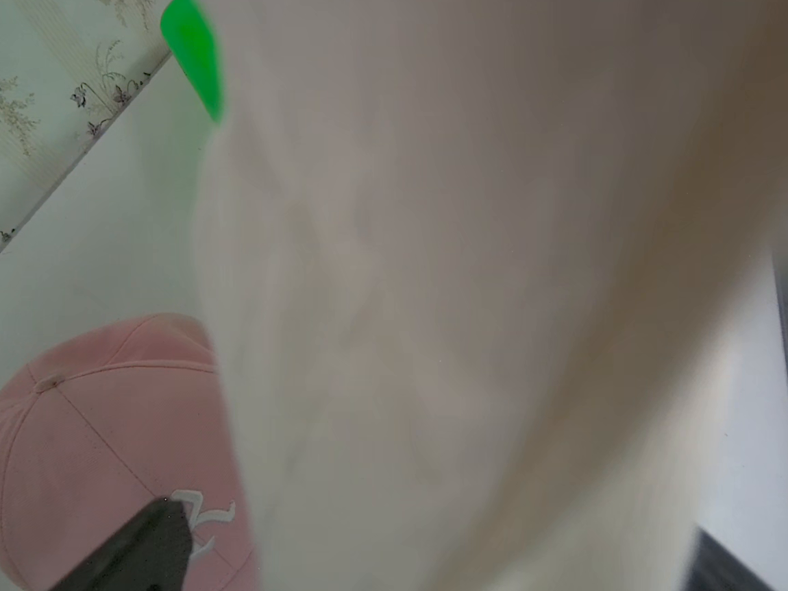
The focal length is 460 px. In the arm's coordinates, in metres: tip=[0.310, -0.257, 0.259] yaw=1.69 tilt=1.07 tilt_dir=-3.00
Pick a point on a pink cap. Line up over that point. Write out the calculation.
Pink cap: pixel (93, 440)
Going straight down, the gripper lands at: (429, 567)
Offset right in the image ≈ -0.175 m
Offset up in the image ≈ 0.052 m
Image right, in the arm's axes = (cos(yaw), sin(yaw)) = (cos(1.69), sin(1.69)) = (-0.119, 0.993)
Image up, in the arm's axes = (-sin(yaw), cos(yaw)) = (-0.993, -0.119)
Move = offset right * image right + offset up * image up = -0.175 * (-0.119, 0.993) + 0.052 * (-0.993, -0.119) = (-0.031, -0.180) m
New position = tip + move = (0.310, -0.257) + (-0.031, -0.180) = (0.279, -0.437) m
Length of the move = sqrt((-0.031)^2 + (-0.180)^2) = 0.183 m
Already lined up (within 0.02 m)? 0.183 >= 0.02, so no
